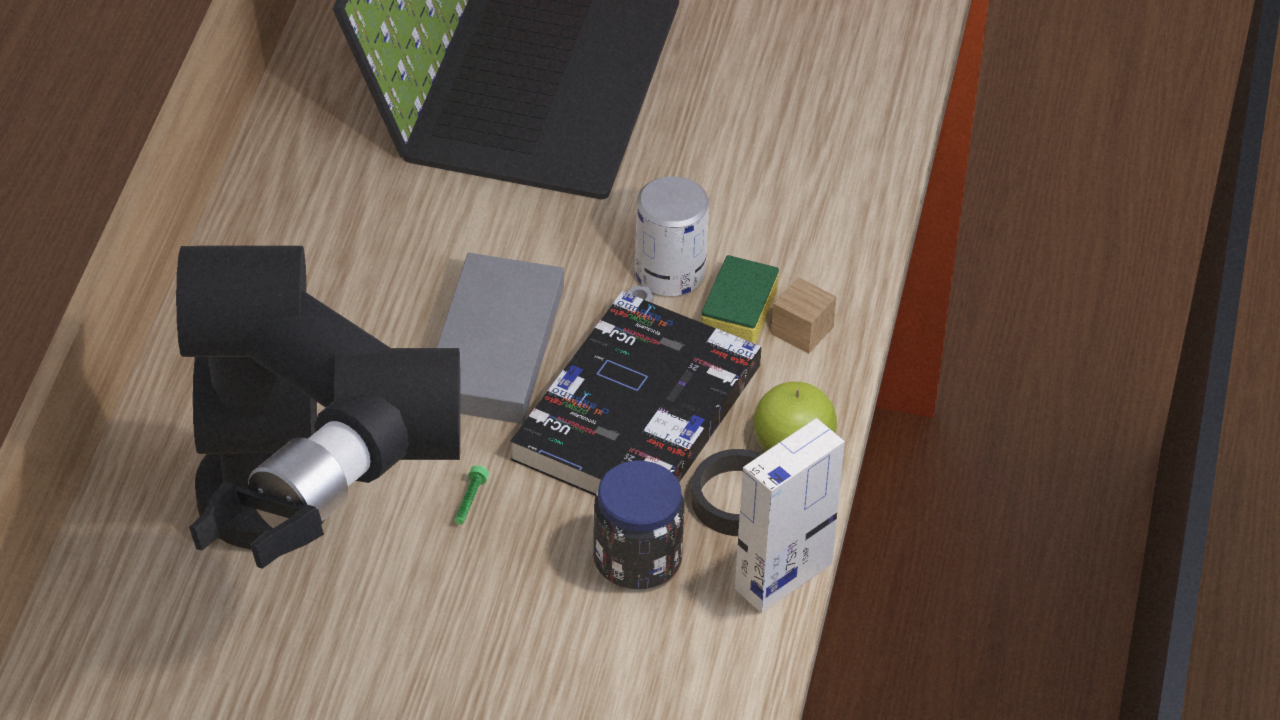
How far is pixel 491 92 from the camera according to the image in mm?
3643

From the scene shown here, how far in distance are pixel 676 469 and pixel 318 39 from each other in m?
0.761

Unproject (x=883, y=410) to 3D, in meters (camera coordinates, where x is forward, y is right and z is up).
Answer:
(4.570, 0.335, -0.069)

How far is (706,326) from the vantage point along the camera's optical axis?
3.390 m

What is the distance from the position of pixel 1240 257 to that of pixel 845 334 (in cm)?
40.8

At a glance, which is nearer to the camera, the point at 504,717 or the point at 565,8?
the point at 504,717

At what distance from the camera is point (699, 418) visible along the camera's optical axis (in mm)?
3305

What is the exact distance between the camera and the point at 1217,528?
4.440 metres

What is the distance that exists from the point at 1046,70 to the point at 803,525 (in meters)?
2.060

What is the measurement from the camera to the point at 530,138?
3.595m

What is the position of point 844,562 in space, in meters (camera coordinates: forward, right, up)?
(4.386, 0.270, -0.267)

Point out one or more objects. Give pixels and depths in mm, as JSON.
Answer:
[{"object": "can", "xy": [671, 236], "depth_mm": 3387}, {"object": "box", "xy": [501, 332], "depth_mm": 3374}]

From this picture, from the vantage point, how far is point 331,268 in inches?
136.78

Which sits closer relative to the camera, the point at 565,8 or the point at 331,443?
the point at 331,443

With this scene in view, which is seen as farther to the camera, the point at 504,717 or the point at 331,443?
the point at 504,717

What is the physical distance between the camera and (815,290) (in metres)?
3.403

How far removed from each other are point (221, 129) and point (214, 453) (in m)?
0.516

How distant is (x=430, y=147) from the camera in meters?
3.584
